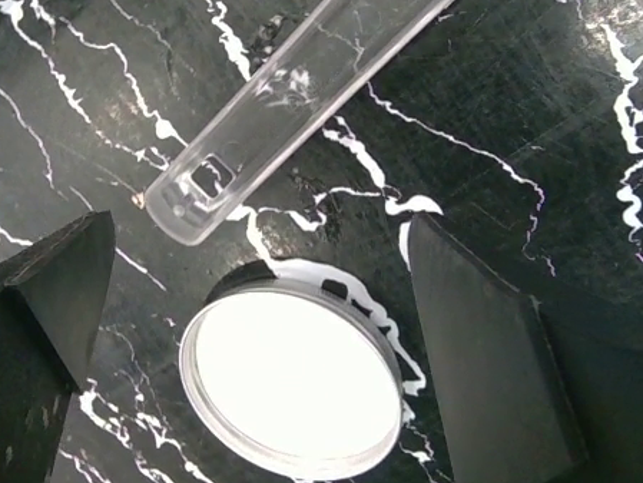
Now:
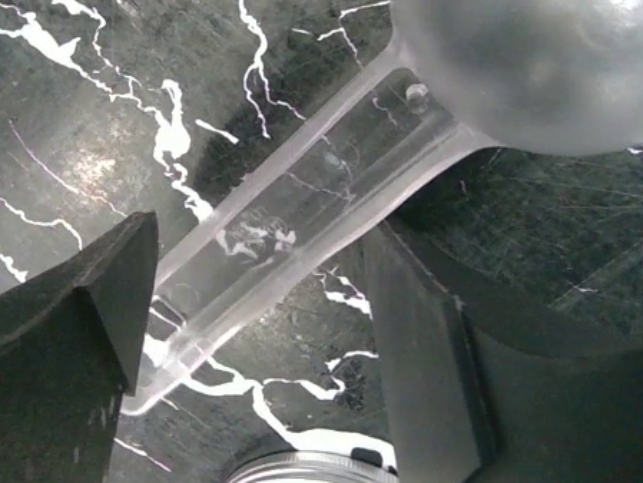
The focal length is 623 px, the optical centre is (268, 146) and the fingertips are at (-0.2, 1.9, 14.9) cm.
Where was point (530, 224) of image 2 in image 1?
[499, 83]
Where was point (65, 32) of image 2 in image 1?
out of view
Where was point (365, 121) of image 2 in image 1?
out of view
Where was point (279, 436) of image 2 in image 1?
[264, 262]
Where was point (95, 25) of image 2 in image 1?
out of view
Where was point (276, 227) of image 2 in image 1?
[295, 68]
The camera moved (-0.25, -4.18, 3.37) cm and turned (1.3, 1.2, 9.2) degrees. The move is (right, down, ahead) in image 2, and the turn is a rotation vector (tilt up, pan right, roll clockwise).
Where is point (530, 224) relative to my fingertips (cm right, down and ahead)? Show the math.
In image 1: (499, 83)
Lens distortion: small
Corrected for the turn = (499, 83) rotated by (-1.3, -1.2, -9.2) degrees = (472, 63)
Parallax in y = 63 − 224 = -161 px
Pixels from centre = 63 − 146 = -83 px
Depth = (focal length × move down − pixels from centre × move ahead) / parallax = (623 × (-4.18) − (-83) × 3.37) / (-161) = (-2604.14 − (-279.71)) / (-161) = -2324.43 / (-161) = 14.4 cm
Right of the camera = (x − centre x) × depth / focal length = (530 − 268) × 14.4 / 623 = 6.1 cm
Down from the camera = (y − centre y) × depth / focal length = (224 − 146) × 14.4 / 623 = 1.8 cm
Offset = (right, down, depth) − fingertips = (6.1, 1.8, 14.4) − (-0.2, 1.9, 14.9) = (6.3, -0.1, -0.5) cm
Between the fingers? no
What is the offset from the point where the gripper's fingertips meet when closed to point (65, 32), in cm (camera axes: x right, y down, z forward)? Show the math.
In image 1: out of view, so can't triangulate
Depth ≈ 15.4 cm
Right of the camera = (x − centre x) × depth / focal length = (65 − 268) × 15.4 / 623 = -5.0 cm
Down from the camera = (y − centre y) × depth / focal length = (32 − 146) × 15.4 / 623 = -2.8 cm
Offset = (right, down, depth) − fingertips = (-5.0, -2.8, 15.4) − (-0.2, 1.9, 14.9) = (-4.8, -4.7, 0.5) cm
Between the fingers? no
